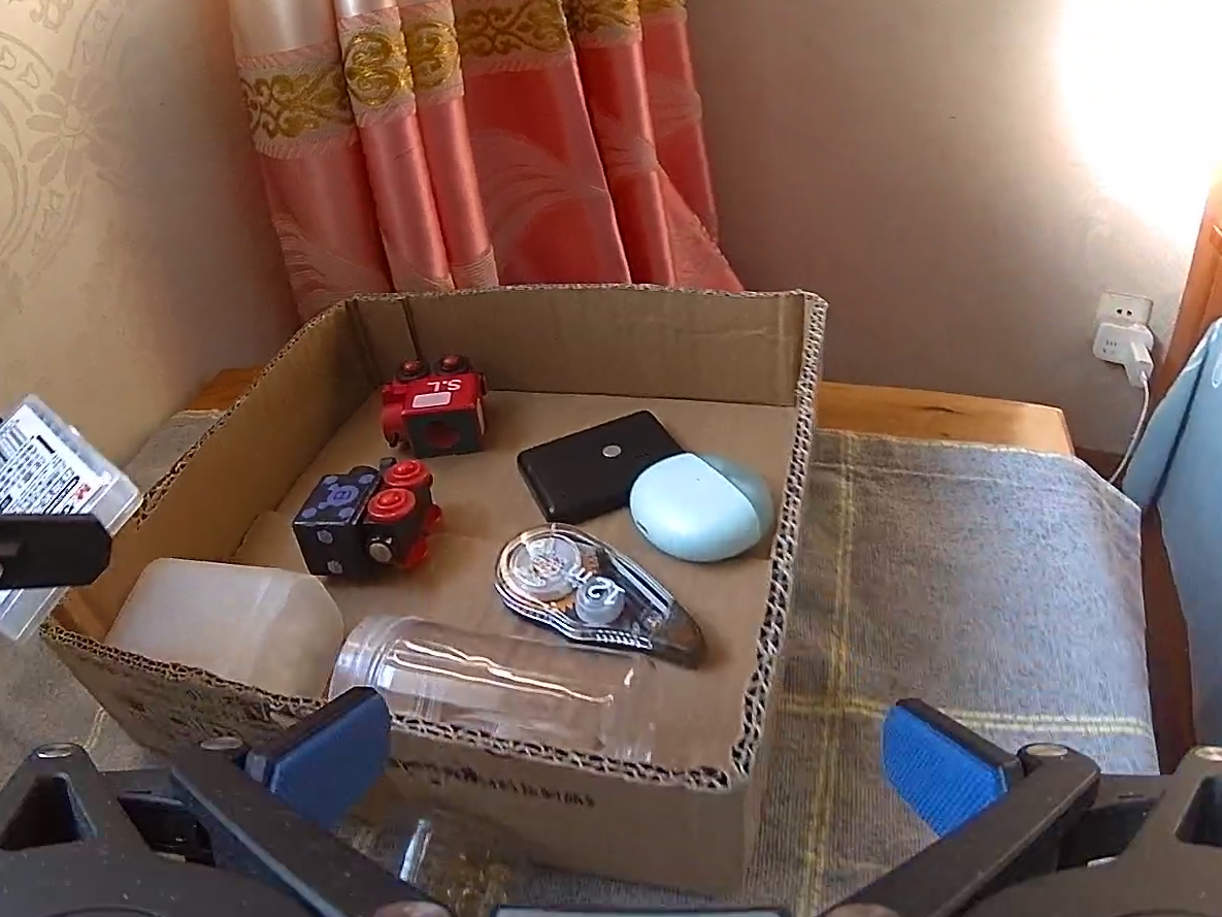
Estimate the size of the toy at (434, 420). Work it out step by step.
Physical span: about 4.2 cm
Endpoints: (434, 370), (434, 455)
Apparent span = 455 - 370 = 85 px
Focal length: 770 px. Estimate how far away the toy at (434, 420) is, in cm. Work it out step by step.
Depth = focal length * physical span / apparent span = 770 * 4.2 / 85 = 38.0 cm
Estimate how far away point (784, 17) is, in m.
0.786
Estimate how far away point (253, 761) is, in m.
0.089
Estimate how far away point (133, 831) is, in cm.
6.2
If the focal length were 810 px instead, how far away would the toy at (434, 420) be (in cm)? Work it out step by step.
Depth = focal length * physical span / apparent span = 810 * 4.2 / 85 = 40.0 cm
